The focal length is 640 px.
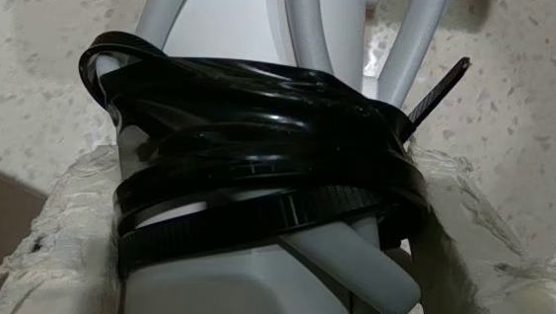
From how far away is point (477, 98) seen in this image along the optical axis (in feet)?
0.870

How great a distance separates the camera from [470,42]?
26.8 centimetres

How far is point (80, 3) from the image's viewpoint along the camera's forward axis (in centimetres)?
25.0

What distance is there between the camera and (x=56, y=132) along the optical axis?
0.242m

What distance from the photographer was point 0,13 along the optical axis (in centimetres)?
24.6

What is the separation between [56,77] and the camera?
0.245 meters

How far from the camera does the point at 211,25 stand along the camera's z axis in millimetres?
126

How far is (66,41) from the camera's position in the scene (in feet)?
0.812

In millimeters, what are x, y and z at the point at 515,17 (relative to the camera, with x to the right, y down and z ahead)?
(96, -56, 272)

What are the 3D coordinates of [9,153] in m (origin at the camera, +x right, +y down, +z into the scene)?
(-0.106, -0.001, 0.239)

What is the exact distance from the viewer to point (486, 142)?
0.862ft

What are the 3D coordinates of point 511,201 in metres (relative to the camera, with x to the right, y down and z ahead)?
(0.092, 0.019, 0.260)
